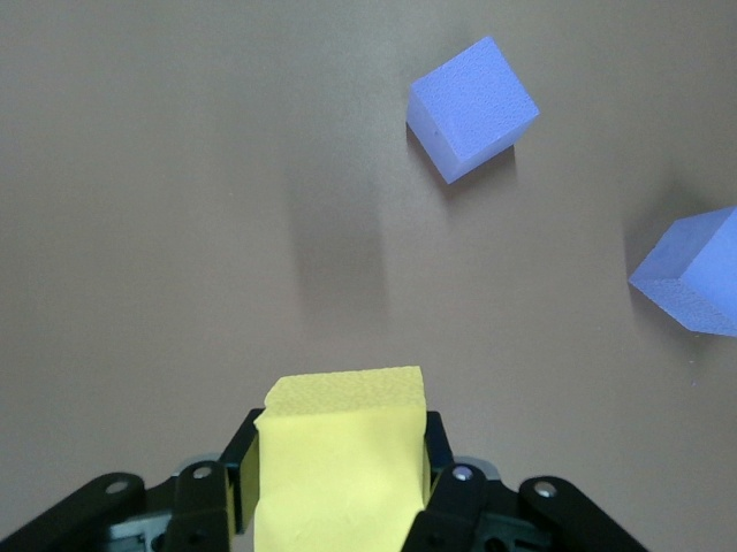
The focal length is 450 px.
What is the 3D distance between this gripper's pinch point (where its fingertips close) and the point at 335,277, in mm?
191

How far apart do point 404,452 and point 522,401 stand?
0.751 feet

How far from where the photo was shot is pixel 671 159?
336 millimetres

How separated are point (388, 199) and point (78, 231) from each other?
246 millimetres

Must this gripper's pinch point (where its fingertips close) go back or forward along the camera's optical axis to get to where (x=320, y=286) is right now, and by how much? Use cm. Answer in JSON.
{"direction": "forward", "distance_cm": 18.0}

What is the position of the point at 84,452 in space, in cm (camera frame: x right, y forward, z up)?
(-22.7, 34.9, -13.6)

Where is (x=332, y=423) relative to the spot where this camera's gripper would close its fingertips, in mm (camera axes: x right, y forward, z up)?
(-2, -24, 17)

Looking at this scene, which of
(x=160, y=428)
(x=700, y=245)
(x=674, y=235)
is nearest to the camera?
(x=700, y=245)

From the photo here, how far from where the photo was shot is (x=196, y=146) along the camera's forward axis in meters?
0.348

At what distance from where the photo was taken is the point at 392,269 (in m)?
0.342

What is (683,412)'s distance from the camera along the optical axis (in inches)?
13.18

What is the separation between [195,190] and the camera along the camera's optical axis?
347mm

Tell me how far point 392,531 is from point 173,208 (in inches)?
11.77

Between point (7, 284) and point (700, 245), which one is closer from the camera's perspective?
point (700, 245)

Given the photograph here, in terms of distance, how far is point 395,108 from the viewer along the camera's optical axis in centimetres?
34.3

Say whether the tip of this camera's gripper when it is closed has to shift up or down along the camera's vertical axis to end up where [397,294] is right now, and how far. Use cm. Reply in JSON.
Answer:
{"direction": "up", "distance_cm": 5.1}

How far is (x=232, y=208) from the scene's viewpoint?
0.346 meters

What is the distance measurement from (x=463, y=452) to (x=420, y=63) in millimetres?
301

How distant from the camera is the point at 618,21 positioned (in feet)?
1.111

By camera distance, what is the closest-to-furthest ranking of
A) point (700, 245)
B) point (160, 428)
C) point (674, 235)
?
1. point (700, 245)
2. point (674, 235)
3. point (160, 428)

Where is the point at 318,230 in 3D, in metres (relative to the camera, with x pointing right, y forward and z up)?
(-0.041, 0.344, 0.039)

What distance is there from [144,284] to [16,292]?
4.10 inches

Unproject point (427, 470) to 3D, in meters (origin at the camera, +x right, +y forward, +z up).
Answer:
(0.017, 0.134, -0.057)

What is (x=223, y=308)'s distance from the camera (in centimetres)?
34.6

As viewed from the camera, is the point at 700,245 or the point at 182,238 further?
the point at 182,238

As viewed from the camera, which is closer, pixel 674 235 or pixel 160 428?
pixel 674 235

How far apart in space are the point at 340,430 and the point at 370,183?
9.34 inches
